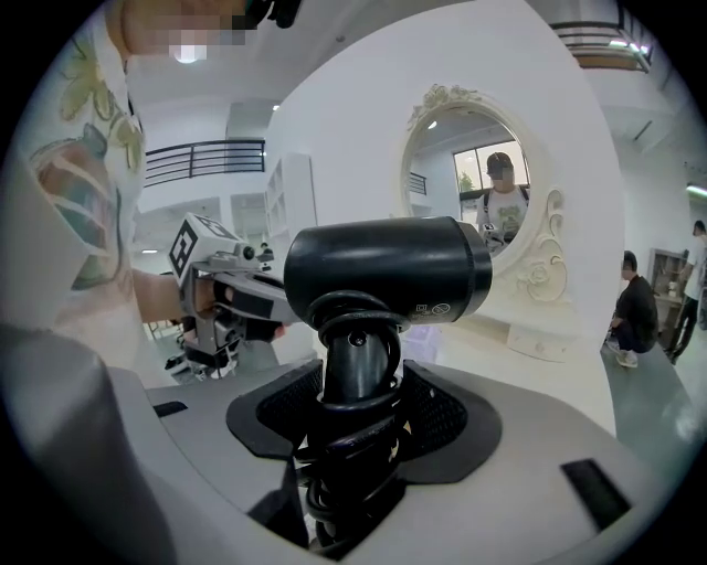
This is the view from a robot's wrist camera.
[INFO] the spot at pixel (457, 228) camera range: 98 mm
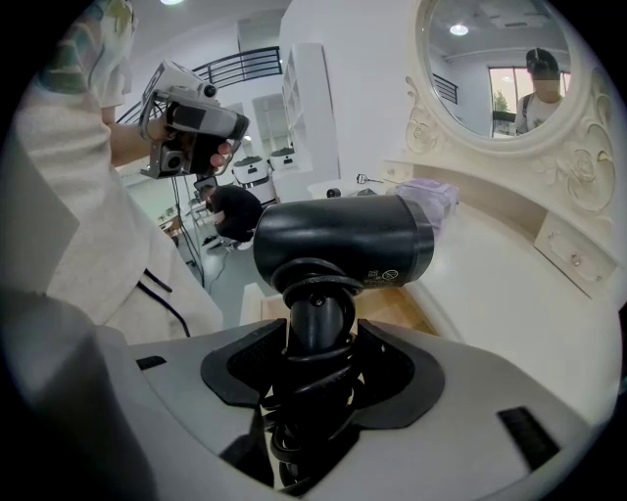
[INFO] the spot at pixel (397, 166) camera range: 447 mm
